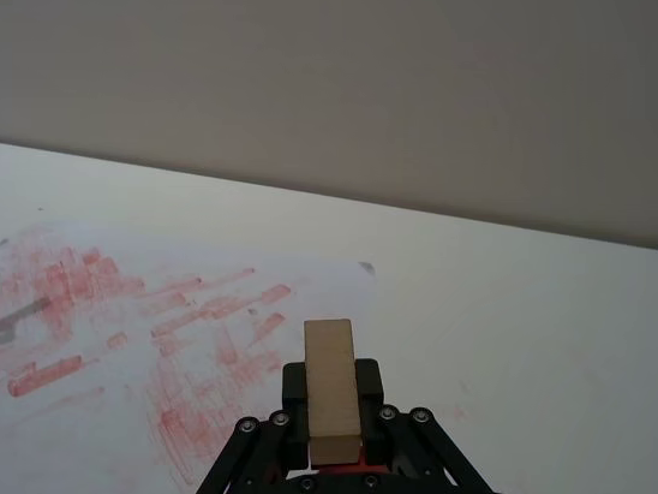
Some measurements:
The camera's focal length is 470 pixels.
In camera coordinates, pixel [221, 249] has a depth of 36.4 centimeters.
In camera coordinates, the stamp at [330, 388] has a depth of 15.6 centimeters.
In camera coordinates, pixel [582, 45] has a depth of 28.7 centimeters.
In camera coordinates, pixel [394, 365] has a depth of 29.1 centimeters.
